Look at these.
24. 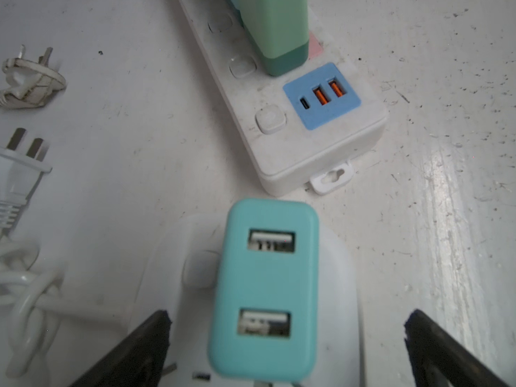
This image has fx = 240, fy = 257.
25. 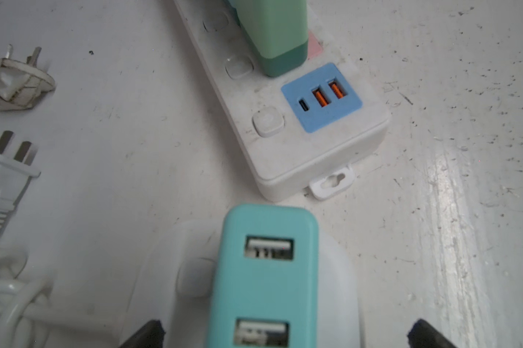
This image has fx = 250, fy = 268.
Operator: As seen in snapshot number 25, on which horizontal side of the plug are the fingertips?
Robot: right
